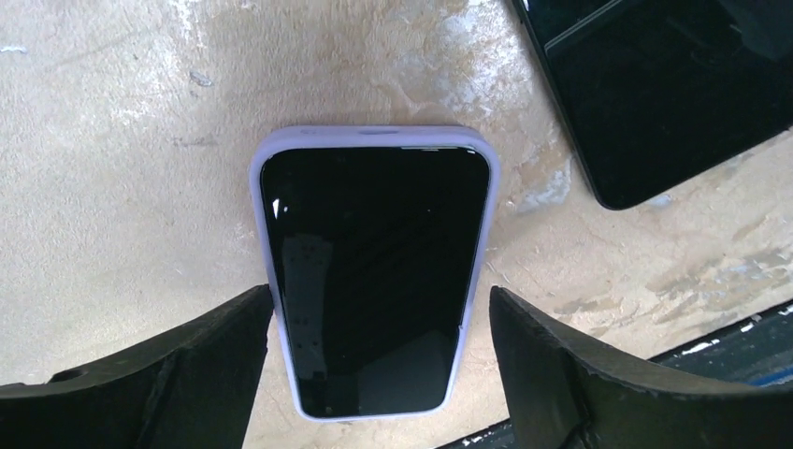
[request] Is the lilac phone case located at [293, 137] positioned less than 1.5 inches from the arm's fingertips? Write 1 for yes and 0 for no.
[reply] 0
